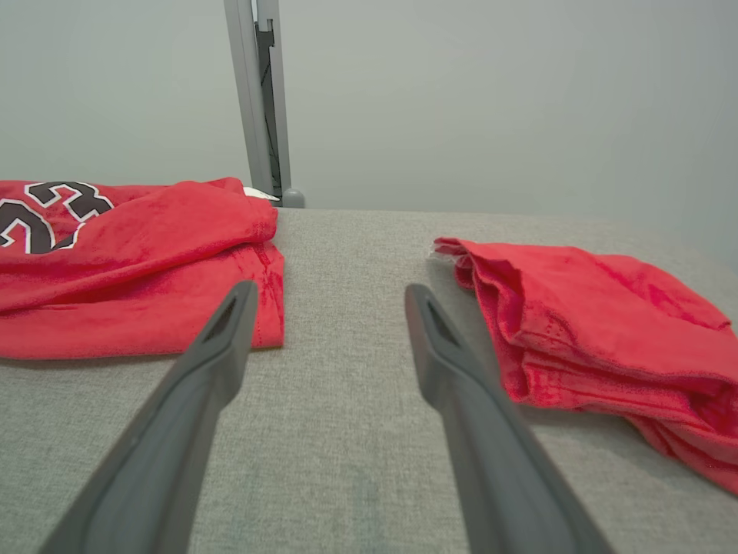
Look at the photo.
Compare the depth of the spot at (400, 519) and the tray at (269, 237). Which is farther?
not found

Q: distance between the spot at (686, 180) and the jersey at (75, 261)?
about 841 millimeters

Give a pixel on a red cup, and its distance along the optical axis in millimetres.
not in frame

